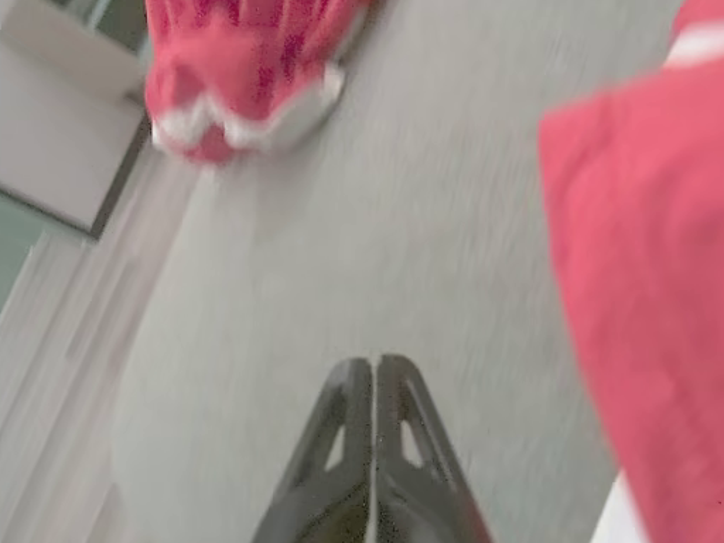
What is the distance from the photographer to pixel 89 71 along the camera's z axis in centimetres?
208.5

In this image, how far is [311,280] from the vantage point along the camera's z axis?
311 millimetres

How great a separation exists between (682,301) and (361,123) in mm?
213

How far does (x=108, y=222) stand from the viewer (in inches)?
88.11

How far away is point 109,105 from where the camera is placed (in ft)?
7.418

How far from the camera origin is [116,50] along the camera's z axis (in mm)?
1926

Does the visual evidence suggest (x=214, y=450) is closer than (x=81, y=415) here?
Yes

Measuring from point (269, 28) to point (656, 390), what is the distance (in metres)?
0.277

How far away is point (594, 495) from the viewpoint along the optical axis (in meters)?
0.166

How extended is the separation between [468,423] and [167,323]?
0.951ft

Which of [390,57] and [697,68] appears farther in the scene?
[390,57]

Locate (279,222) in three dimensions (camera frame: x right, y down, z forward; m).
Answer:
(-0.043, -0.025, 0.361)

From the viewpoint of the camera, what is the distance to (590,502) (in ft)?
0.545

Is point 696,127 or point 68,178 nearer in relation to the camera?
point 696,127

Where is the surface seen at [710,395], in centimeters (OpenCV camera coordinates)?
(6.8, 2.4, 13.5)

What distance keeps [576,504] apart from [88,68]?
7.164 feet

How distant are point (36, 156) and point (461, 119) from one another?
215.7 centimetres

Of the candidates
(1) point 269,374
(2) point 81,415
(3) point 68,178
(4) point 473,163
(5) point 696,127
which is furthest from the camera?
(3) point 68,178

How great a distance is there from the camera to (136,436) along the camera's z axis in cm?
42.2

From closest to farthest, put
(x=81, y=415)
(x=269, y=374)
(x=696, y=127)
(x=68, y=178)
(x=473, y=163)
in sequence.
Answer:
(x=696, y=127)
(x=473, y=163)
(x=269, y=374)
(x=81, y=415)
(x=68, y=178)

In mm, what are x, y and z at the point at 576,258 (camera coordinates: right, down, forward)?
(50, -3, 164)

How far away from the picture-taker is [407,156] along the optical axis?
28.5 centimetres

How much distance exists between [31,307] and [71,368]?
30.19 inches
